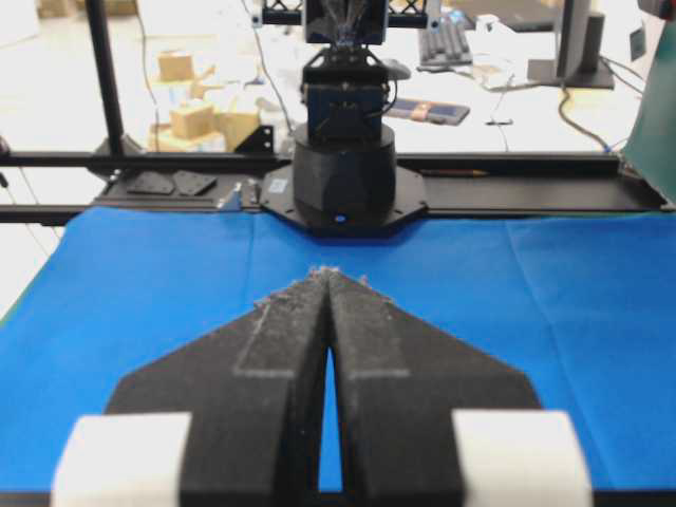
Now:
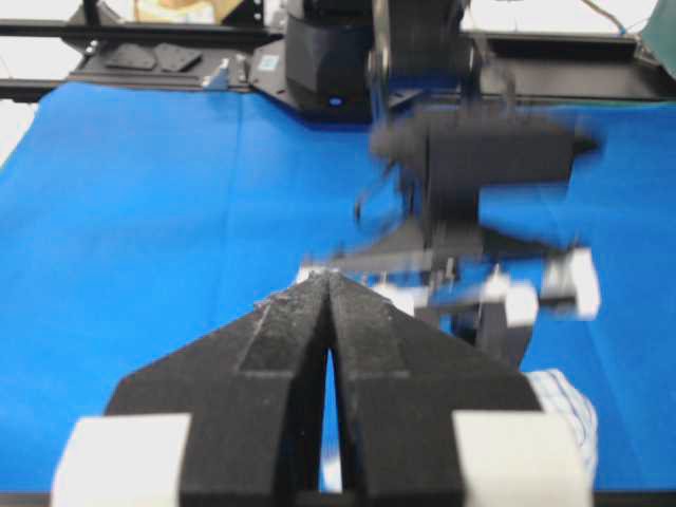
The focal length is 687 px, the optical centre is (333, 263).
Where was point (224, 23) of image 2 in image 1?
[236, 151]
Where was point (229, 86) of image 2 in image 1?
[242, 207]
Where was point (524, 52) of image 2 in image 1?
[515, 170]
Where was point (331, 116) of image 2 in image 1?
[336, 232]
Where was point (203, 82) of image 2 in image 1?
[218, 204]
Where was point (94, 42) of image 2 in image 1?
[117, 171]
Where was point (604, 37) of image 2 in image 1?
[589, 155]
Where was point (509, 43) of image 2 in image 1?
[501, 163]
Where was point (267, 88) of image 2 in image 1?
[277, 208]
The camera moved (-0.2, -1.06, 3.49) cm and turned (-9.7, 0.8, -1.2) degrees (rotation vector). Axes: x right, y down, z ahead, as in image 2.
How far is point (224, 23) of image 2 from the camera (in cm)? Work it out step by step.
Same point in image 1: (236, 151)
Lens distortion: small
Corrected for the turn = (236, 151) rotated by (9.7, -0.8, 1.2) degrees = (225, 24)
Parallax in x = 225 - 224 = 1 px, too small to triangulate
Depth: about 89.2 cm
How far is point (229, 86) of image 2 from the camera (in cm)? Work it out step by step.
Same point in image 1: (242, 207)
Lens distortion: small
Corrected for the turn = (242, 207) rotated by (9.7, -0.8, 1.2) degrees = (232, 85)
Parallax in x = 232 - 229 = 3 px, too small to triangulate
Depth: about 77.2 cm
